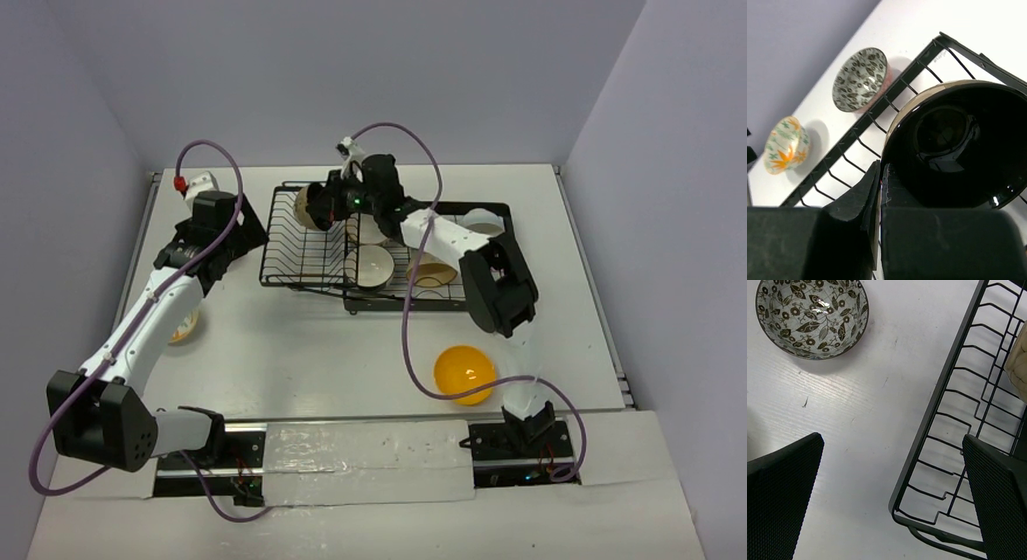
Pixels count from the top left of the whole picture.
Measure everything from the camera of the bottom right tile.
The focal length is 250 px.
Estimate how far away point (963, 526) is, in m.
0.357
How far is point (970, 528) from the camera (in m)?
0.359
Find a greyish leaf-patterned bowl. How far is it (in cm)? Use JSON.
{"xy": [812, 305], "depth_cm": 31.1}
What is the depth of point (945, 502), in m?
0.352
